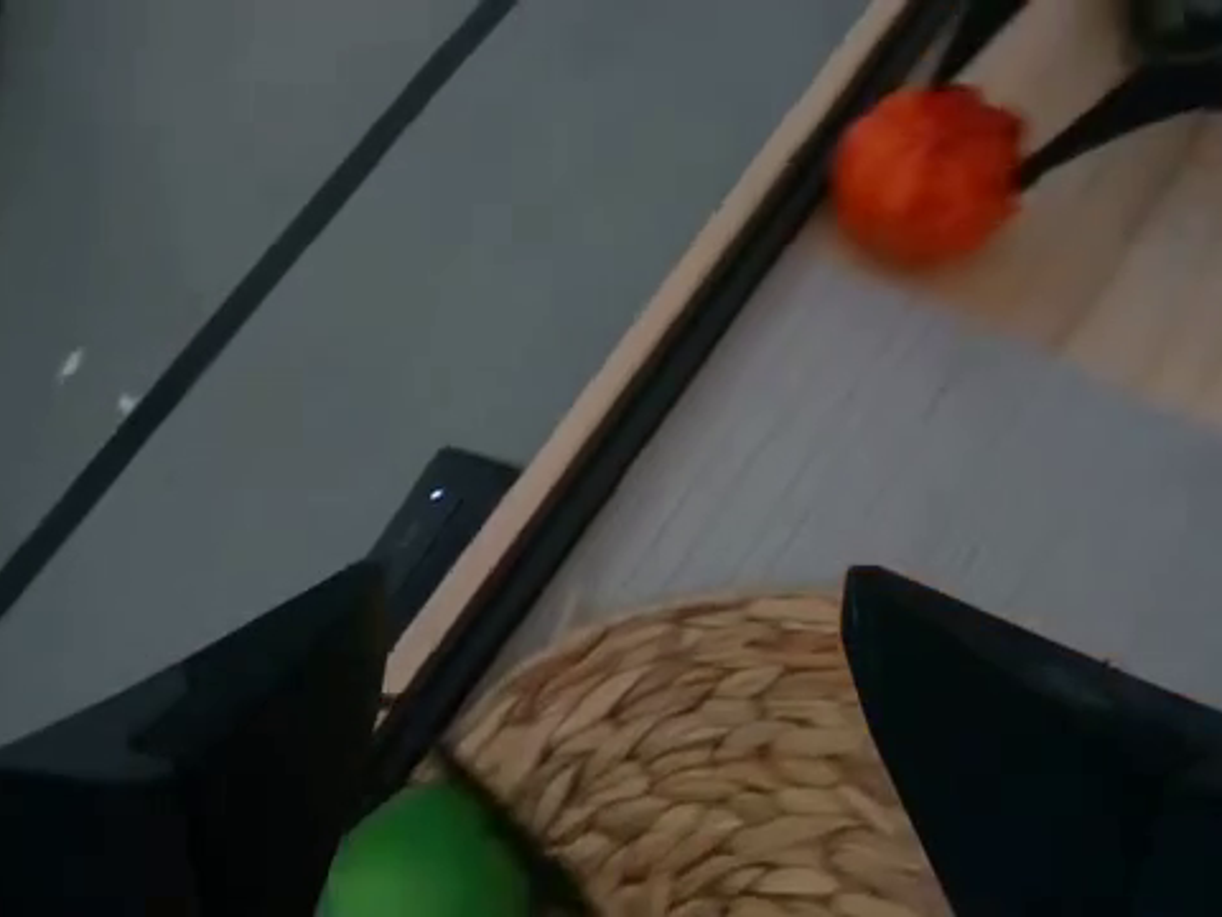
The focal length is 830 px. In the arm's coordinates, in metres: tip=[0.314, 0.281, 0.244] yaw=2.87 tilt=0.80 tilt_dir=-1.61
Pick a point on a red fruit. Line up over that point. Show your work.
Red fruit: at (927, 154)
Spot straight below the gripper: (727, 759)
Gap right in the picture ≈ 0.106 m
Gap up in the picture ≈ 0.235 m
Picture right, in the arm's axes = (cos(yaw), sin(yaw)) = (cos(2.87), sin(2.87)) = (-0.963, 0.268)
Picture up, in the arm's axes = (-sin(yaw), cos(yaw)) = (-0.268, -0.963)
Move = gap right × picture right + gap up × picture up = 0.106 × (-0.963, 0.268) + 0.235 × (-0.268, -0.963) = (-0.165, -0.198) m
Target = tip + move = (0.314, 0.281) + (-0.165, -0.198) = (0.149, 0.083) m
Length of the move = √((-0.165)² + (-0.198)²) = 0.258 m
Already lined up (within 0.02 m)? 0.258 ≥ 0.02, so no
